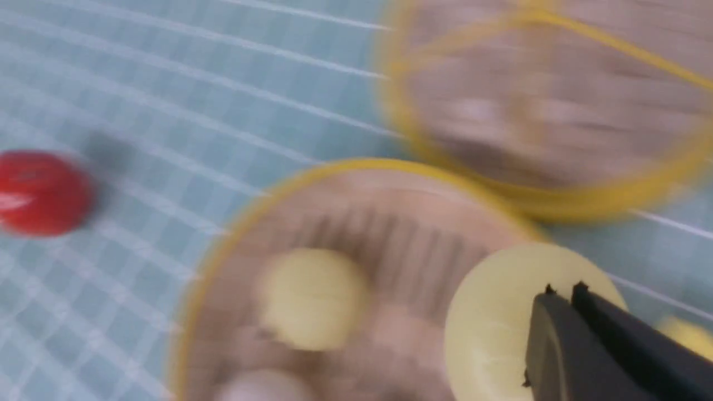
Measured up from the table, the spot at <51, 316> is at 0.0 centimeters.
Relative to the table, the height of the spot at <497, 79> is 2.5 centimeters.
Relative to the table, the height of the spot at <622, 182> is 1.9 centimeters.
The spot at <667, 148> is 2.0 centimeters above the table.
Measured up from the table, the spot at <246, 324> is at 2.9 centimeters.
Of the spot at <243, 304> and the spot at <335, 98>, the spot at <243, 304> is higher.
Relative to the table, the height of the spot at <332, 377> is 2.7 centimeters.
